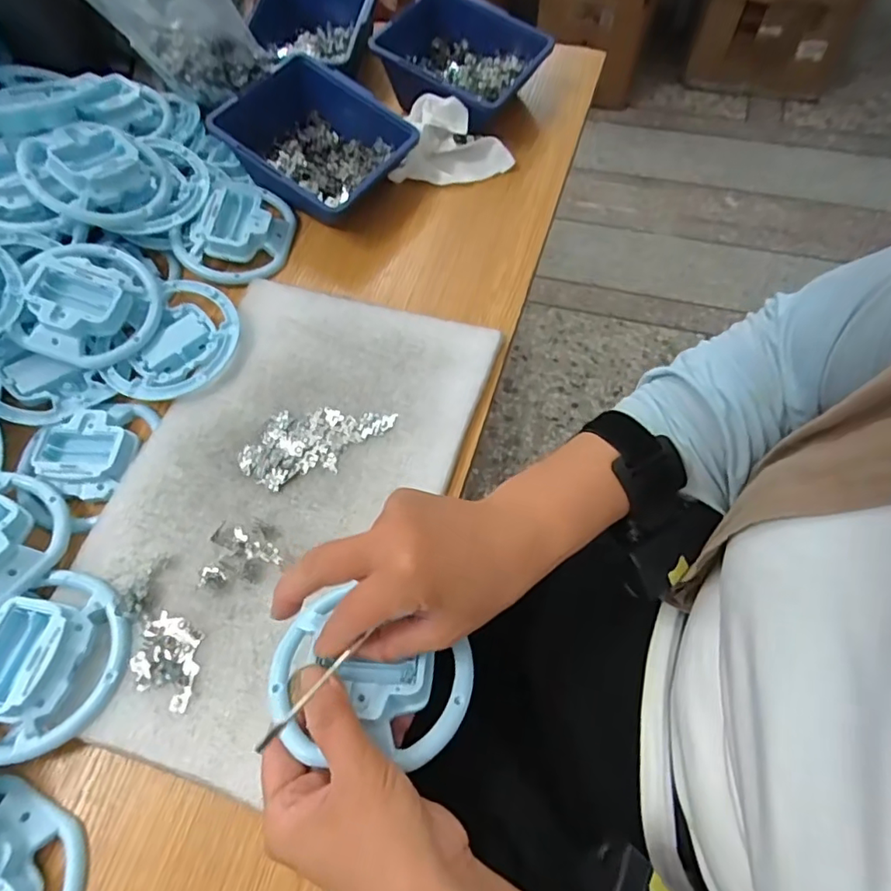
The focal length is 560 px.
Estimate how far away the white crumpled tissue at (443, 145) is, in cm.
51.2
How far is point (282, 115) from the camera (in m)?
0.460
